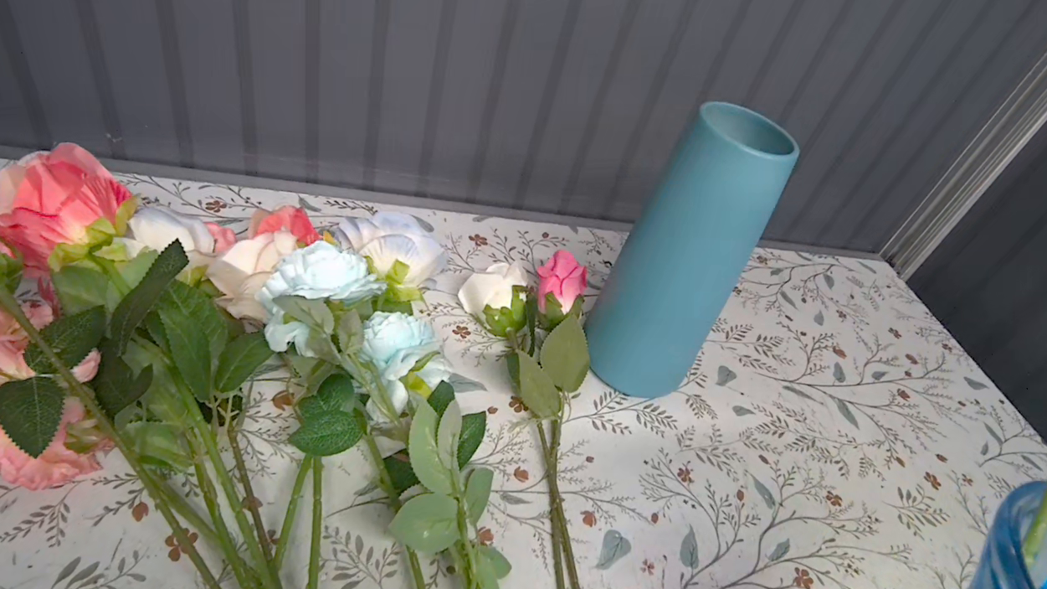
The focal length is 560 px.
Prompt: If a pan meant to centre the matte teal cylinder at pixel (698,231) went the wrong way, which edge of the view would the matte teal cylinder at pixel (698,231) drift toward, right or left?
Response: Right

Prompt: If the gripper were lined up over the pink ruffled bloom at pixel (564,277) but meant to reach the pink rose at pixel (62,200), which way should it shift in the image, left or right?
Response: Left

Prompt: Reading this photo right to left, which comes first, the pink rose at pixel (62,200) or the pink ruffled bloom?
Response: The pink ruffled bloom

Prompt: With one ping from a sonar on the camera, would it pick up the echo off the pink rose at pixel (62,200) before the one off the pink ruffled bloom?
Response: Yes

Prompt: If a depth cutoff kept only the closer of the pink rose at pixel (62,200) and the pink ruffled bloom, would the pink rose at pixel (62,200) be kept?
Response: Yes

